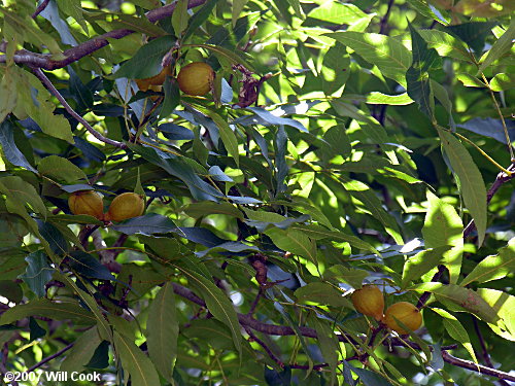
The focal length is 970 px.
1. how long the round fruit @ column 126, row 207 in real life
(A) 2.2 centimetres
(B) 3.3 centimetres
(B)
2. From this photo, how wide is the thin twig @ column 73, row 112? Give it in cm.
0.5 centimetres
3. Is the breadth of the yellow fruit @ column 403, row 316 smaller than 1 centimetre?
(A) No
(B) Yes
(A)
